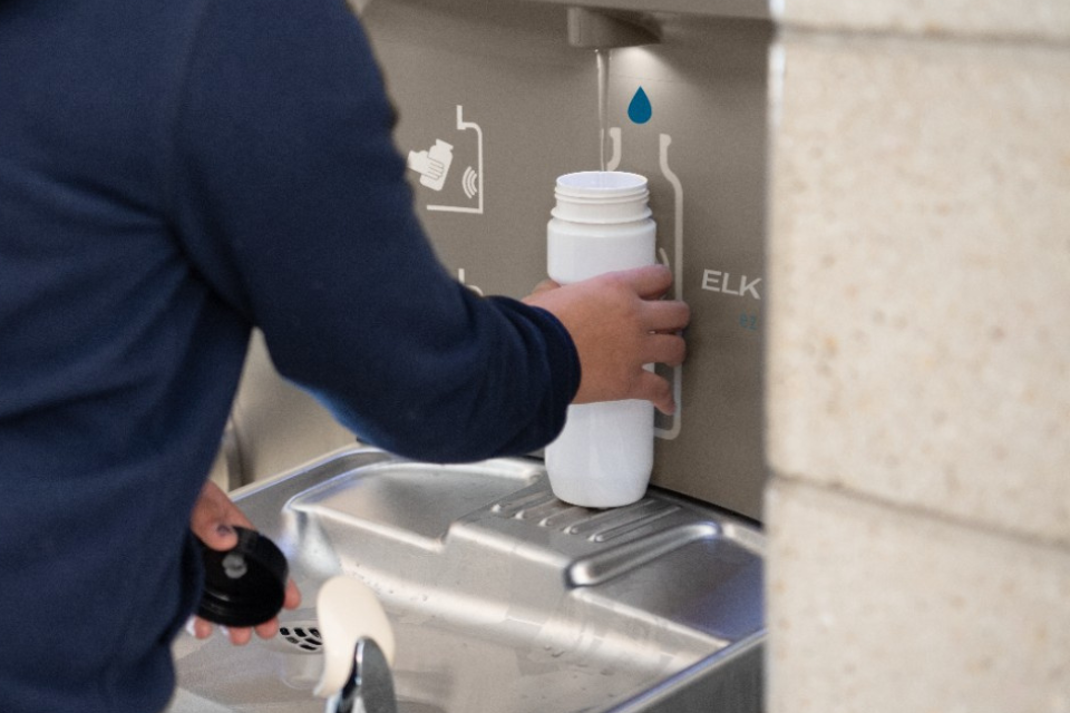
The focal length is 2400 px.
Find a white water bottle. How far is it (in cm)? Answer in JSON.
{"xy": [579, 255], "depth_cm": 156.8}
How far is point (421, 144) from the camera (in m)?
1.759
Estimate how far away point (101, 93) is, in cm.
112.5
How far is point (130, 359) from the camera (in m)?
1.190
